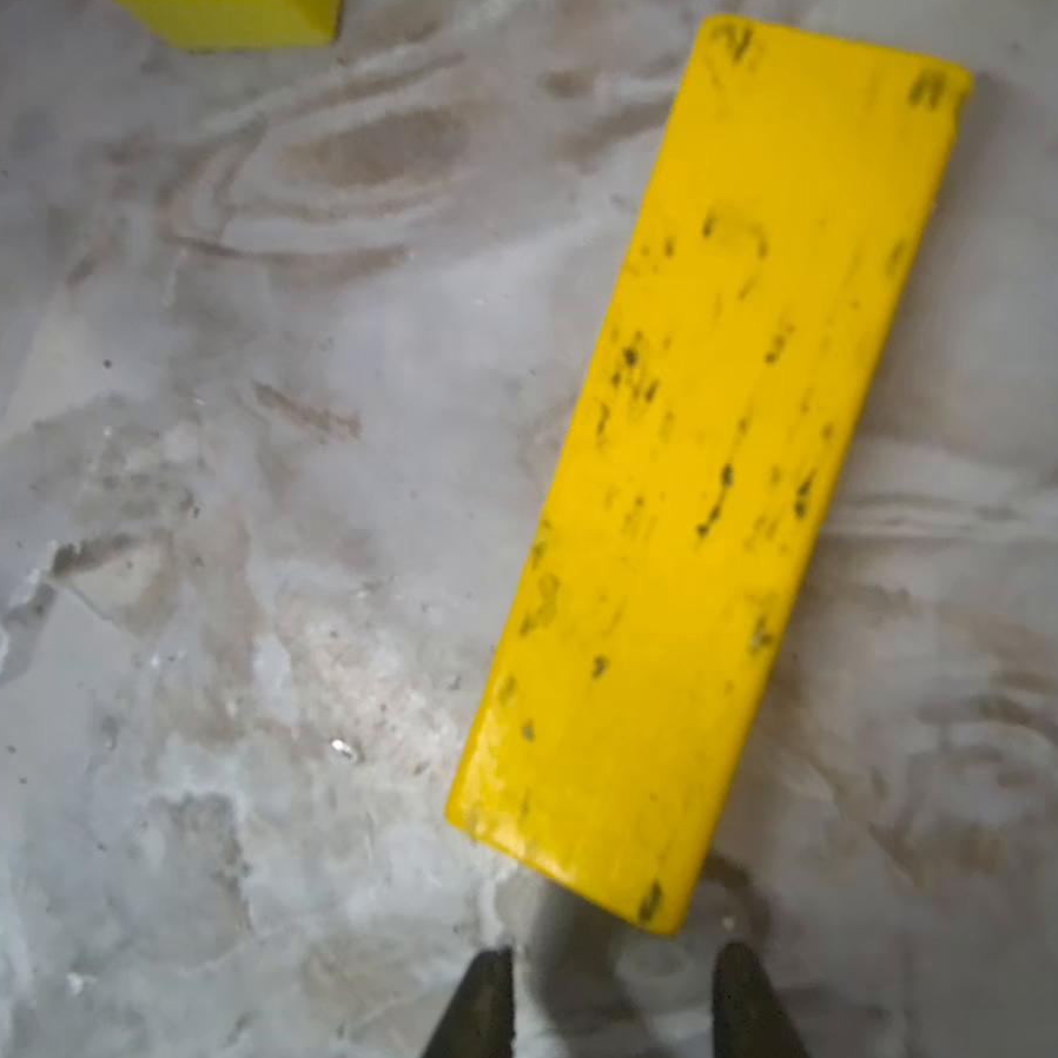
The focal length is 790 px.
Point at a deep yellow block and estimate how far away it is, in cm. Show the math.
Position in the image: (807, 143)
Opposite edges: (573, 419), (826, 505)
Span in the image = √((826 - 573)² + (505 - 419)²) = 267 px
Actual span ≈ 2.9 cm
Distance from the camera = focal length · actual span / span in the image = 790 · 2.9 / 267 = 8.6 cm
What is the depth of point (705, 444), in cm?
8.5
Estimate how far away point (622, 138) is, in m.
0.10
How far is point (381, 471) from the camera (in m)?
0.11
